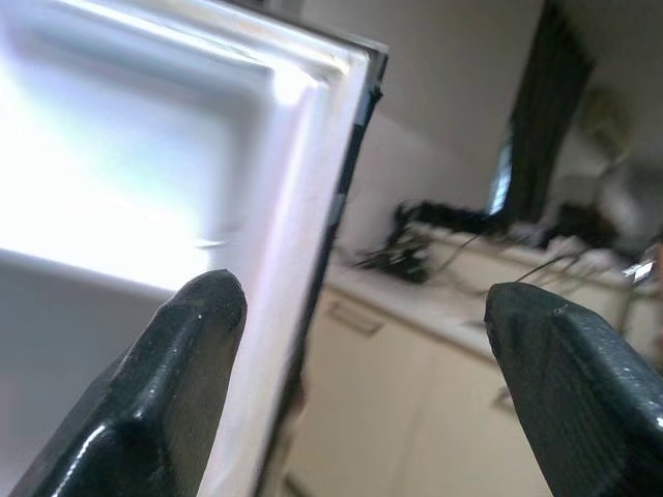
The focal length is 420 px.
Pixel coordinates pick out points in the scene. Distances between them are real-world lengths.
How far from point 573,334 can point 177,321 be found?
2.57 inches

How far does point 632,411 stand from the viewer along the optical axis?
57 mm

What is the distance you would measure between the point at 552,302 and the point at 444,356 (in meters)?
0.885

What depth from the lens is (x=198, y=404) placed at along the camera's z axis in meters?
0.071

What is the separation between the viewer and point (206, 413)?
0.252 feet

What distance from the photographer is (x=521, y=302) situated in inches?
3.31

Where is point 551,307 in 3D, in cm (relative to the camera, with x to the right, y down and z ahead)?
(3.9, 1.0, 7.5)

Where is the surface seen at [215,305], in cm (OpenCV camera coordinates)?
(-2.2, 1.1, 8.0)

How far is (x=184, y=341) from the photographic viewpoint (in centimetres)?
6.7

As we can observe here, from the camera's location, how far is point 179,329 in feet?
0.226

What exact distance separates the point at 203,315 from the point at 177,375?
0.013 metres

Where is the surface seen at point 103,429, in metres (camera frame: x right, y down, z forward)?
(-0.031, 0.024, 0.055)

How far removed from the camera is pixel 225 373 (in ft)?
0.295

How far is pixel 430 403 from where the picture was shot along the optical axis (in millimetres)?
910

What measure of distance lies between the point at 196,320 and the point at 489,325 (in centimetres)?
6.8

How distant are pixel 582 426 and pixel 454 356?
884mm

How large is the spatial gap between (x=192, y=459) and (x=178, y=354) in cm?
2.0

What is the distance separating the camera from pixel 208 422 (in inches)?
3.14
